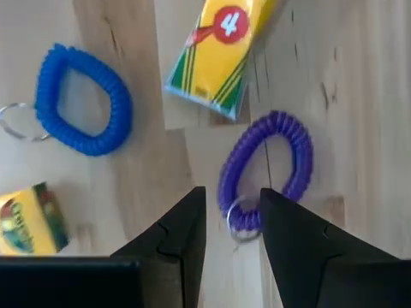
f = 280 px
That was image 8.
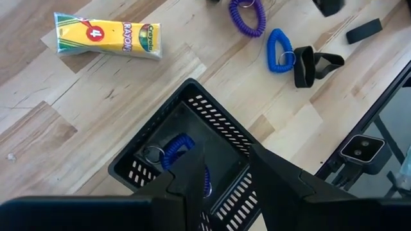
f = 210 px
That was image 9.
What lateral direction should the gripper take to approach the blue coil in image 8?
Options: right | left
left
